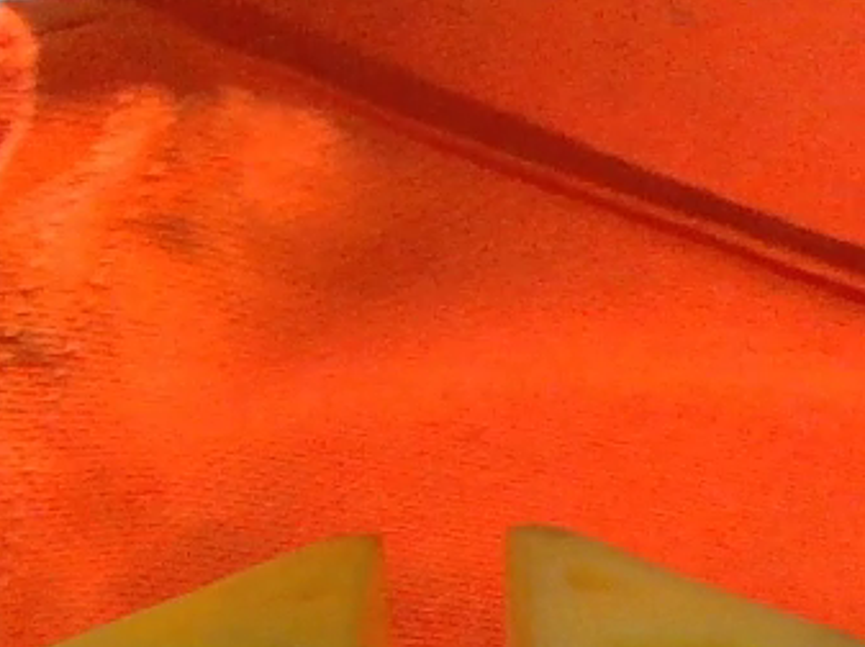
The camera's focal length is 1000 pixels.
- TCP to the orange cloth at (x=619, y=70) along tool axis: 0.06 m
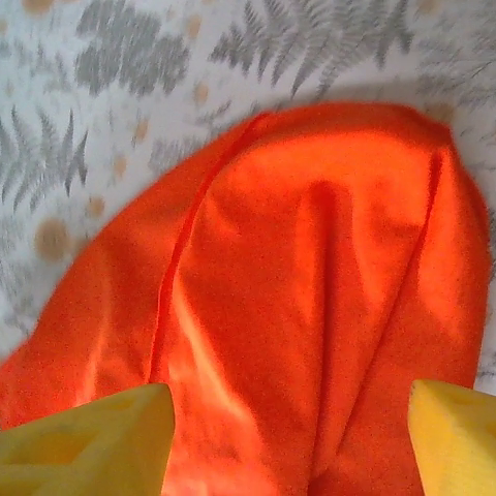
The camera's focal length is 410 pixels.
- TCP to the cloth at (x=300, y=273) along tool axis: 0.15 m
